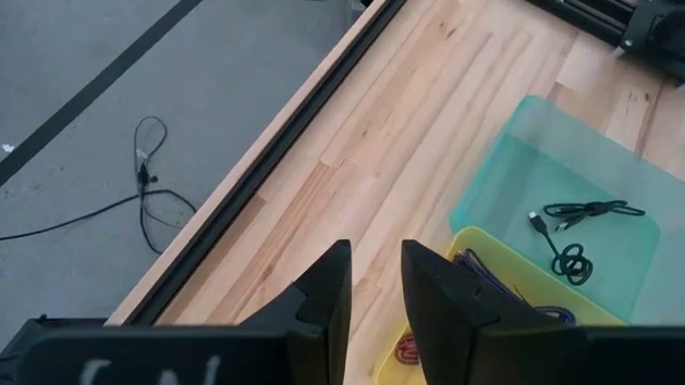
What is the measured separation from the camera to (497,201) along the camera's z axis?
0.435m

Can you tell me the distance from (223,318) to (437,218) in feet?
0.871

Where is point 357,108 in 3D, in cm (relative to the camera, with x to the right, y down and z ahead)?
(2.0, -11.1, 46.7)

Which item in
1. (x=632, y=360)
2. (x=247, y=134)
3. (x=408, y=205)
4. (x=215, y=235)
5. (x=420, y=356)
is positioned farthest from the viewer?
(x=247, y=134)

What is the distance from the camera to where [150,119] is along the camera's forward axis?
1.357m

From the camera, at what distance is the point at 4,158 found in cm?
126.5

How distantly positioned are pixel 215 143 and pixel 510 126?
3.710 ft

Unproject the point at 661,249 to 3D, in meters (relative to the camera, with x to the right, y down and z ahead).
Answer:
(0.397, 0.071, 0.427)

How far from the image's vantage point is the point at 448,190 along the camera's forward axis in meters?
0.436

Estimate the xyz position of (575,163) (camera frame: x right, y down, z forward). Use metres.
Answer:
(0.305, -0.038, 0.454)

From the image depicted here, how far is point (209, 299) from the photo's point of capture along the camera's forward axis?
0.375 metres

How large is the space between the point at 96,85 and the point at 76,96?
81mm

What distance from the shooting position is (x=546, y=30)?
536mm

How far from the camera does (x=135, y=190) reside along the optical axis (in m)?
1.257

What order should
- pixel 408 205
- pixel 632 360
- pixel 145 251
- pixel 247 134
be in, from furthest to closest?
pixel 247 134 → pixel 145 251 → pixel 408 205 → pixel 632 360

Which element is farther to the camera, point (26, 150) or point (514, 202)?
point (26, 150)

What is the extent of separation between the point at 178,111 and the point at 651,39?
1397 millimetres

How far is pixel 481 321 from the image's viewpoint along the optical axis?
60 millimetres

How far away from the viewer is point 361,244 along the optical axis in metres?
0.406

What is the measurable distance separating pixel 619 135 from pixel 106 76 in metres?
1.658

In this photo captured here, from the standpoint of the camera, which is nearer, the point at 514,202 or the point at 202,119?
the point at 514,202

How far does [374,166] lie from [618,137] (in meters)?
0.349

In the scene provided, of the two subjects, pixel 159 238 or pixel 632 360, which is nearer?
pixel 632 360
